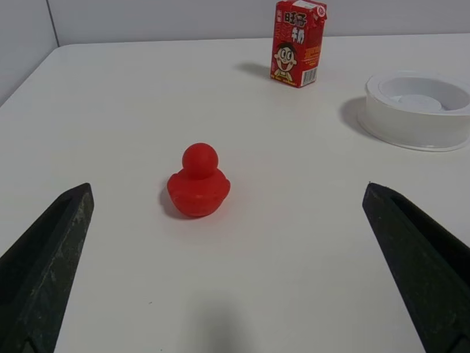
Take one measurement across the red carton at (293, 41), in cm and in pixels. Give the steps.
Actual size: about 5.5 cm
Opposite edges: (273, 40), (320, 44)
Size in the image = sqrt((320 - 273)^2 + (44 - 40)^2) = 47 px
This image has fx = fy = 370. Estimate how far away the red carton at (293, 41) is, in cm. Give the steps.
Distance from the camera = focal length * actual size / size in the image = 370 * 5.5 / 47 = 43.3 cm
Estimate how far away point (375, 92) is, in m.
0.351
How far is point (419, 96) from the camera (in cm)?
37.9
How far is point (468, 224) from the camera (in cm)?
26.0
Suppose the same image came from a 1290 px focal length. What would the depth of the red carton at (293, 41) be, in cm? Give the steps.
Distance from the camera = focal length * actual size / size in the image = 1290 * 5.5 / 47 = 151.0 cm
